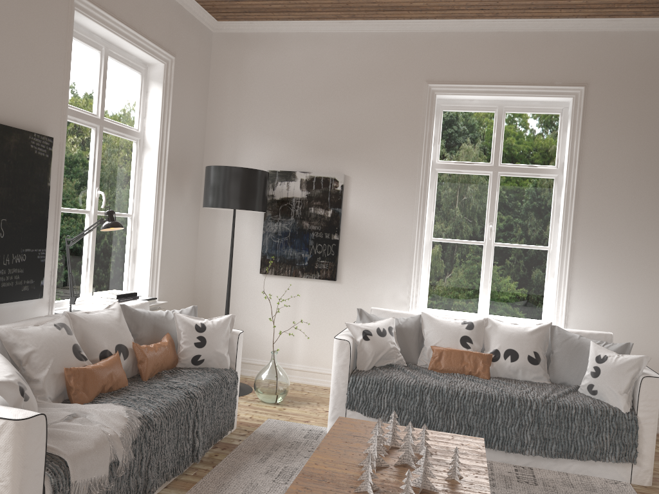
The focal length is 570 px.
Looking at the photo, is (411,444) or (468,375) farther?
(468,375)

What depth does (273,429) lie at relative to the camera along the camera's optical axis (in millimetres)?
3716

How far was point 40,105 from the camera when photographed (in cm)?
314

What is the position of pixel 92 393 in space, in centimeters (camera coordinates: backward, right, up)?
(-267, -111, -69)

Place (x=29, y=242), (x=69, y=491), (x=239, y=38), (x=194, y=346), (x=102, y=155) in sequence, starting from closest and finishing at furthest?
(x=69, y=491)
(x=29, y=242)
(x=194, y=346)
(x=102, y=155)
(x=239, y=38)

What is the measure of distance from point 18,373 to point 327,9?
11.7 ft

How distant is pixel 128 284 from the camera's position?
14.6 feet

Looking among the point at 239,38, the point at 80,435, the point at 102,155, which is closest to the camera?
the point at 80,435

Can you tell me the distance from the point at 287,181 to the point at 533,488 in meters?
3.00

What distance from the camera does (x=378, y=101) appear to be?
15.7ft

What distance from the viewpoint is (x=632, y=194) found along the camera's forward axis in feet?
14.3

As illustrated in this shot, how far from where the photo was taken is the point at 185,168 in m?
4.81

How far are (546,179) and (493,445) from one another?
2.29m

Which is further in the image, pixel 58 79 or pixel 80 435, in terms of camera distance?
pixel 58 79

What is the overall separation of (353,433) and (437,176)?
2.63 metres

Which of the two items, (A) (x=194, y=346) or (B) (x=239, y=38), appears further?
(B) (x=239, y=38)

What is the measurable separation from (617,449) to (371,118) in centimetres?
301

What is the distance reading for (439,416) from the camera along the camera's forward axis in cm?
350

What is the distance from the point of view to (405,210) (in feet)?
15.5

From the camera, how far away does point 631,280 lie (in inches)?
171

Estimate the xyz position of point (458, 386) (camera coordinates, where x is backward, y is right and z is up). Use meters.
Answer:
(-3.54, 0.80, -0.87)

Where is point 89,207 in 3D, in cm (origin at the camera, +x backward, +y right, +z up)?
(-393, -165, 27)

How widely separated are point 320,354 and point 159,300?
1.42m
